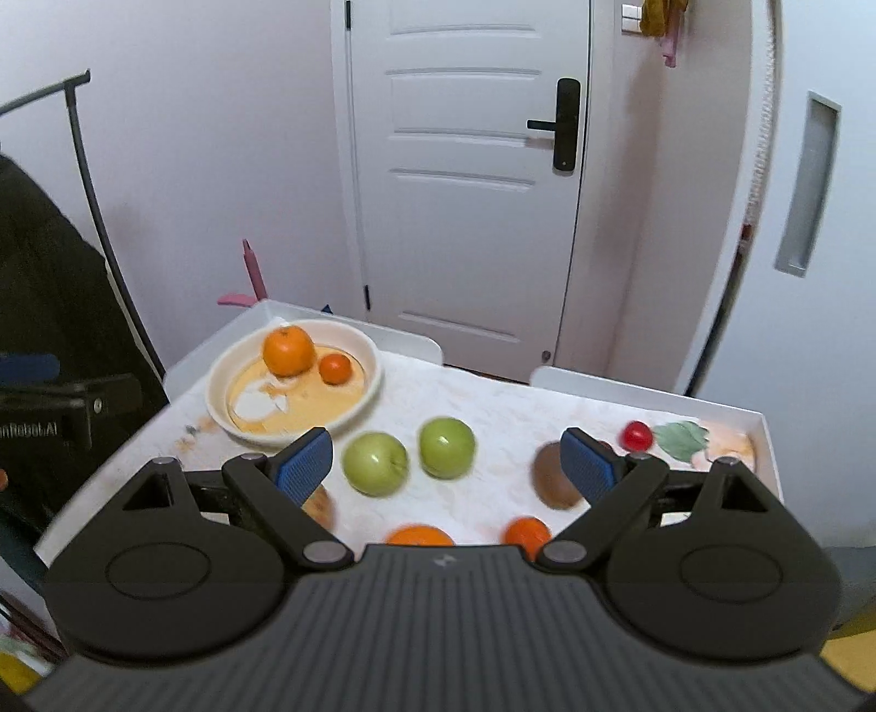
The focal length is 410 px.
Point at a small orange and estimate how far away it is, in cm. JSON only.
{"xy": [287, 349], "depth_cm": 43.4}
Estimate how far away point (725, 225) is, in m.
0.341
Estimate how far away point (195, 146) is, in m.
0.772
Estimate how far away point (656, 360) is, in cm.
60.6
